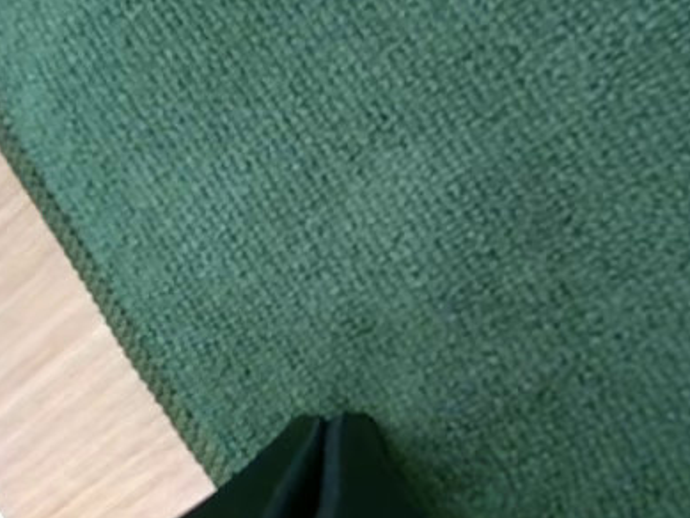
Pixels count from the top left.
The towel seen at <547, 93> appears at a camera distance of 10.0 centimetres.
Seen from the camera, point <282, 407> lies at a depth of 12.2 centimetres.
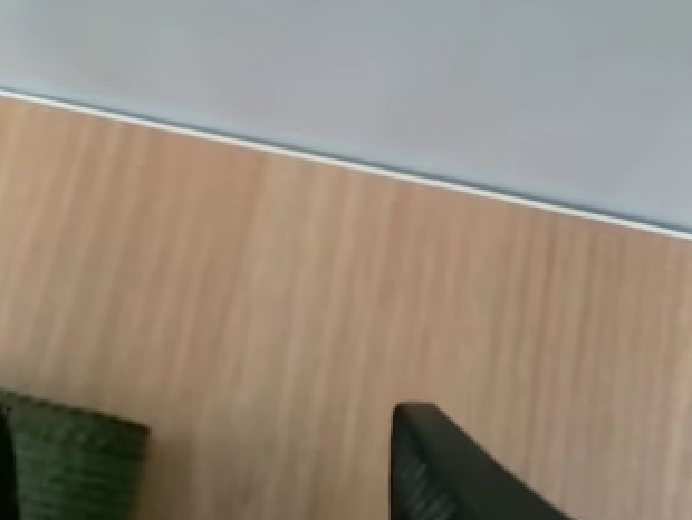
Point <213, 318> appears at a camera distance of 16.0 centimetres.
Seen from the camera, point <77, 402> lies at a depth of 15.4 centimetres.
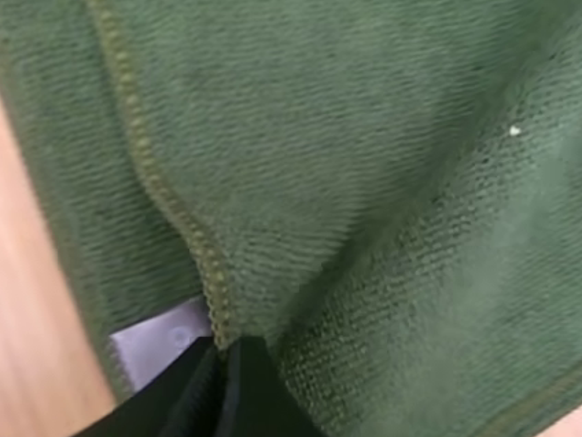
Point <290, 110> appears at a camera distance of 15.7 centimetres.
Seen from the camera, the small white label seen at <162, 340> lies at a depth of 13.7 centimetres.
